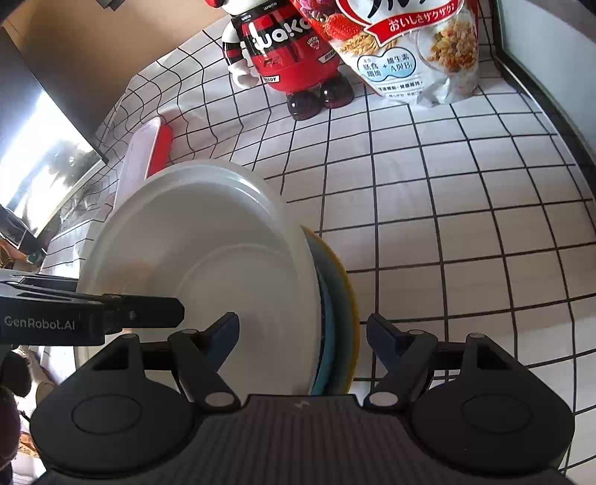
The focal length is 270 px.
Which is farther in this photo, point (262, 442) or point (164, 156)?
point (164, 156)

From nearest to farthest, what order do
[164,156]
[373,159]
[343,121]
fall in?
[373,159] < [343,121] < [164,156]

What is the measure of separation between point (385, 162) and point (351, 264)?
10.5 centimetres

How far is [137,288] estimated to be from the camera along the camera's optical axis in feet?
0.50

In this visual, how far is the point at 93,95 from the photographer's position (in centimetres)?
38.4

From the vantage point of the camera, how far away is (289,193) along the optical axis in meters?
0.27

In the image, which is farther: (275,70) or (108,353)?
(275,70)

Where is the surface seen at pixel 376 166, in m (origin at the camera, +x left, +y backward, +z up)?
(-0.069, -0.242, 0.077)

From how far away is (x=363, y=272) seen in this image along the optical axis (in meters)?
0.20

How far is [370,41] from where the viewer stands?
199 mm

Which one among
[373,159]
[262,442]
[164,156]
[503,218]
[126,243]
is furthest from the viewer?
[164,156]

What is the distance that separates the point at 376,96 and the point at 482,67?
0.524 feet

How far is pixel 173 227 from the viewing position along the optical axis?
0.14 metres

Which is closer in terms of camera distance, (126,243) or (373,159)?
(126,243)

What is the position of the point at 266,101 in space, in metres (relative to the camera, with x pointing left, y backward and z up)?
(0.052, -0.365, 0.219)

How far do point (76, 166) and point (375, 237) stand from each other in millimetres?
583

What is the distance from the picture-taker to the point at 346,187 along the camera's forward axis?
0.806 feet

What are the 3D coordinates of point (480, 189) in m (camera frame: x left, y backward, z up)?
(-0.144, -0.186, 0.049)

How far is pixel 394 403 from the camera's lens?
52mm

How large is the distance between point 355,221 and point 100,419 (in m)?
0.21

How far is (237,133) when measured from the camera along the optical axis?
38.8 centimetres

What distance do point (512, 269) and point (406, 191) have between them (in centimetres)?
10.8

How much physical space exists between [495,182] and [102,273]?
29.1 cm
